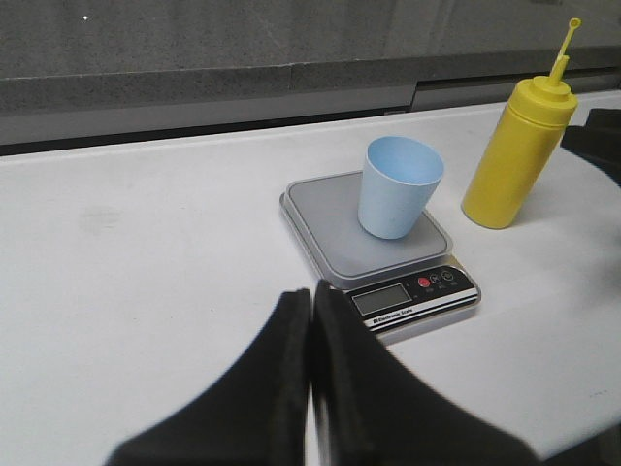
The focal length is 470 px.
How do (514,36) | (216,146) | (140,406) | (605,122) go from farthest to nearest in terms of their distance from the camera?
(514,36) > (216,146) > (605,122) > (140,406)

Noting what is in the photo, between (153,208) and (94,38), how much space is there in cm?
23.5

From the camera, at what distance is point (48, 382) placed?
0.367 meters

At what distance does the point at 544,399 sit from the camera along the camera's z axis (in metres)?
0.412

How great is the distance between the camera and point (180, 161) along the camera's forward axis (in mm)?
587

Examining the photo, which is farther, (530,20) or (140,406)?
(530,20)

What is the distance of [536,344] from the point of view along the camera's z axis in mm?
455

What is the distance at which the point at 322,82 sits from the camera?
25.23 inches

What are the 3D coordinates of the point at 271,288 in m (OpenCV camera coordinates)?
(-0.039, 0.075, 0.462)

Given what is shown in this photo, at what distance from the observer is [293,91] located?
0.636 meters

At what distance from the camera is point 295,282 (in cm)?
47.1

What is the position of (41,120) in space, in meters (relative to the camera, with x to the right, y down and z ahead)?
(-0.309, -0.104, 0.549)

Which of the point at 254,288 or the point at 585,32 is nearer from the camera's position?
the point at 254,288

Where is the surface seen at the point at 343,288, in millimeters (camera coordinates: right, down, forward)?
(31, 73, 446)

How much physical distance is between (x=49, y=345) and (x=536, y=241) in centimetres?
51.5

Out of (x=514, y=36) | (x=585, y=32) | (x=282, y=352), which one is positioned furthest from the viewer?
(x=585, y=32)

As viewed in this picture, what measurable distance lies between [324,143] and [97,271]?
33.9 cm

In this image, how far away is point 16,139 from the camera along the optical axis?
0.554m

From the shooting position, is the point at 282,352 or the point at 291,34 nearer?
the point at 282,352

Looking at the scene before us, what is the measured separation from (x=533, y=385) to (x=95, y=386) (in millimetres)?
364

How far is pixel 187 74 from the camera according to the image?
56.2 cm

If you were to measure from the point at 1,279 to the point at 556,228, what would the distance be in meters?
0.601

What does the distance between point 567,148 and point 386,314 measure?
0.224 metres
